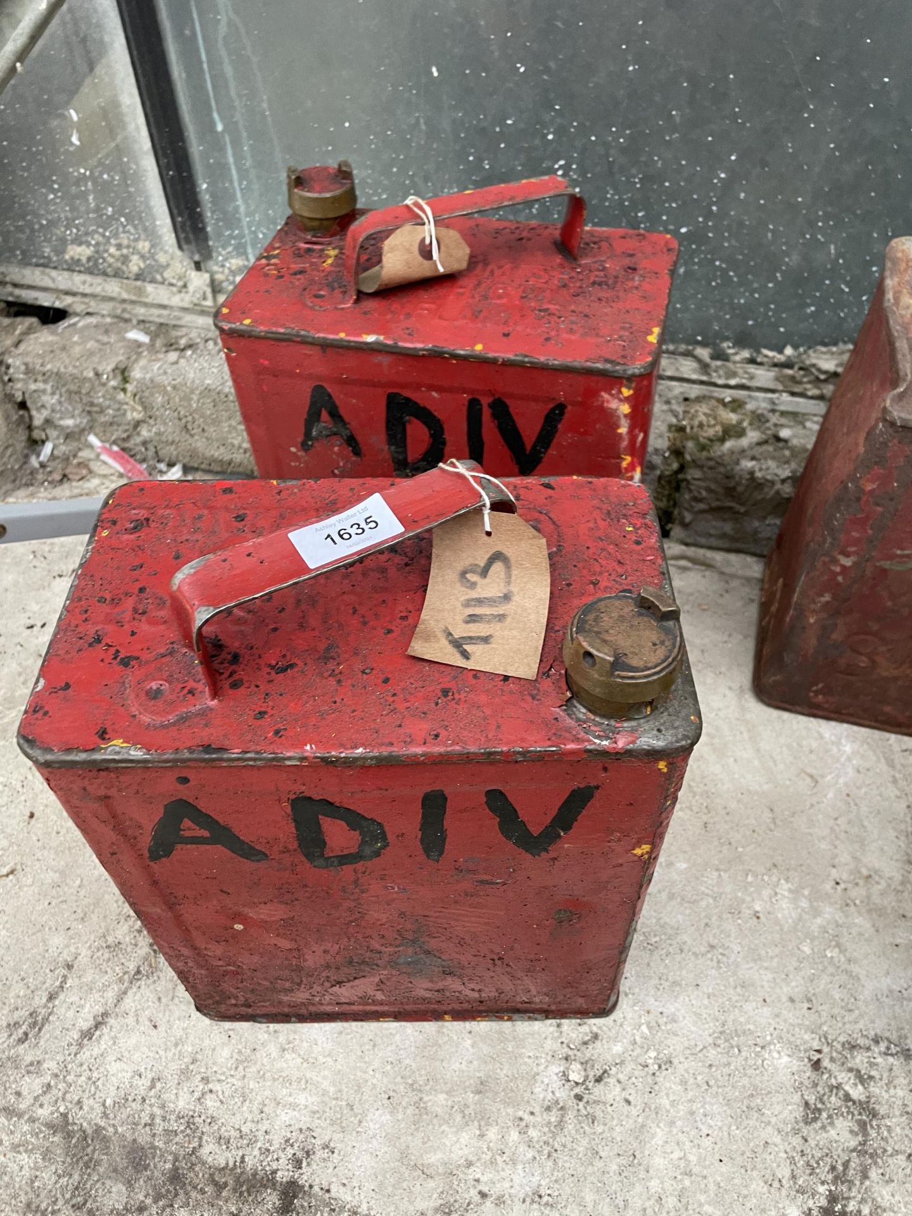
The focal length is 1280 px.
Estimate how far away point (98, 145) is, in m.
0.881
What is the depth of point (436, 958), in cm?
59.8
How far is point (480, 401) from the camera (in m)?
0.641
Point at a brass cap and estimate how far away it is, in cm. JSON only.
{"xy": [624, 652], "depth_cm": 45.5}
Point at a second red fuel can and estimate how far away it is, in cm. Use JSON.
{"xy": [446, 338], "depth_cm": 62.1}
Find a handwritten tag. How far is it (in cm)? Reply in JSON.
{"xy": [486, 596], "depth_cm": 49.9}
